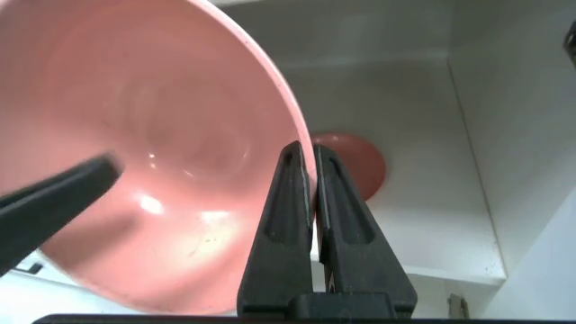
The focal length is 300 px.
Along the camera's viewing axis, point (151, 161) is 169 millimetres out.
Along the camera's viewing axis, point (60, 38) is 122 millimetres out.
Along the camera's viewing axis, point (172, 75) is 144 millimetres out.
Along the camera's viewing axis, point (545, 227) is 232 millimetres out.
